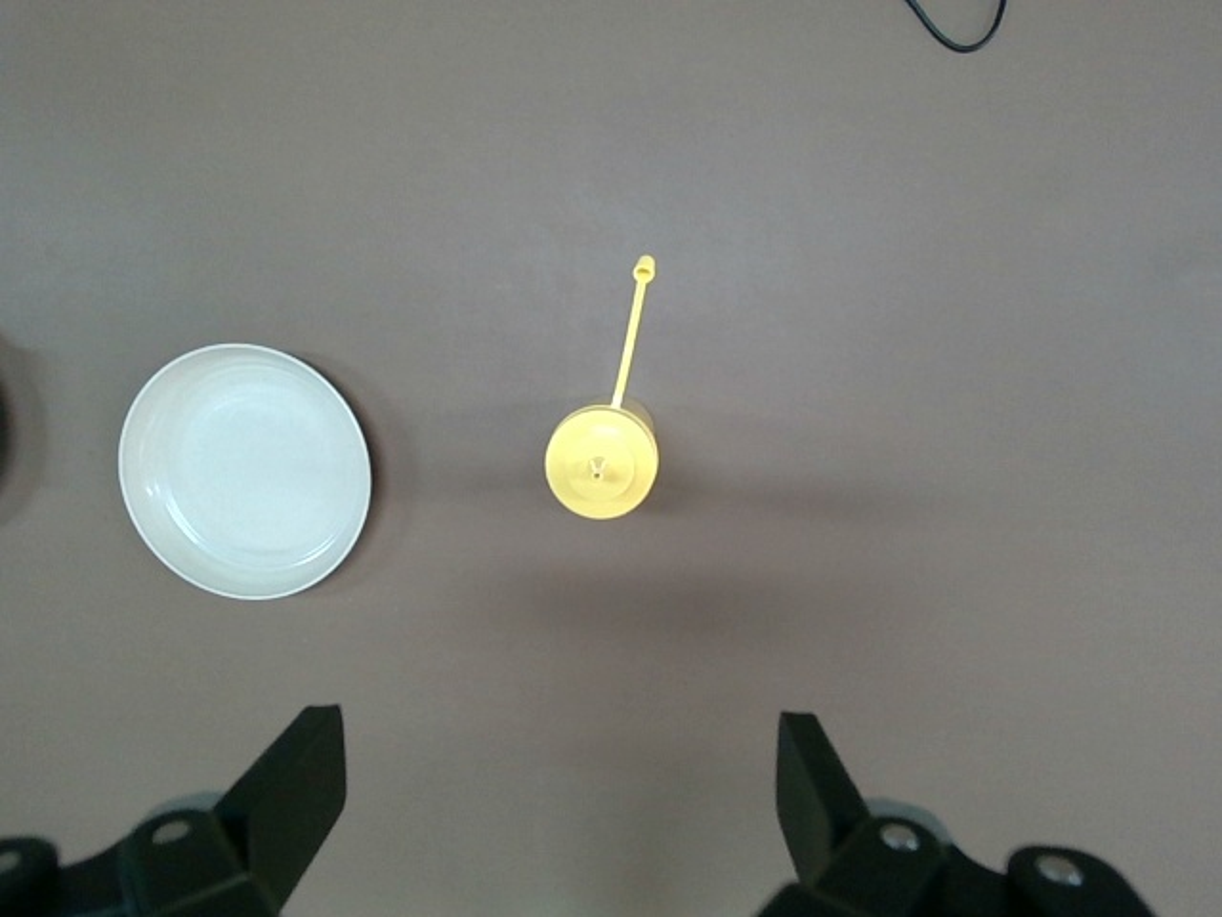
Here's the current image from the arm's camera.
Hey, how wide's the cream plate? About 20 cm
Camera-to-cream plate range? About 58 cm
